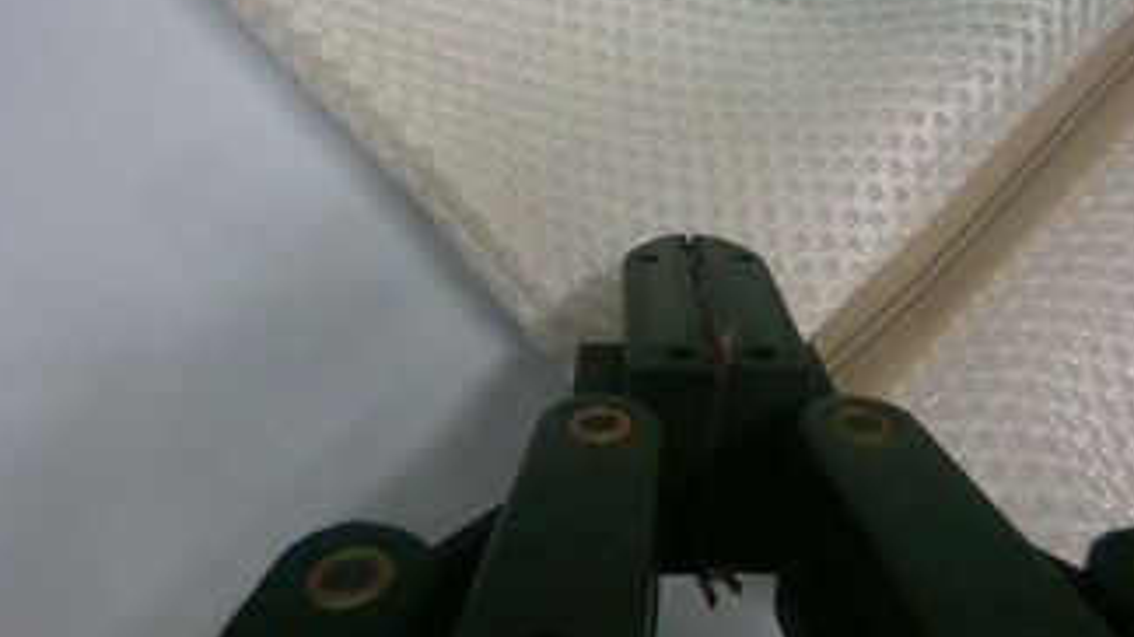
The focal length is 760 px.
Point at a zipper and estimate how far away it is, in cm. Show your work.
Position in the image: (1062, 138)
Endpoints: (1061, 87), (1116, 141)
Span in the image = √((1116 − 1061)² + (141 − 87)²) = 77 px
Physical span ≈ 1.3 cm
Depth = focal length × physical span / span in the image = 760 × 1.3 / 77 = 12.8 cm
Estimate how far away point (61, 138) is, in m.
0.115
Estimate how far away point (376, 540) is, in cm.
6.1
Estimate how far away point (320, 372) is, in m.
0.108
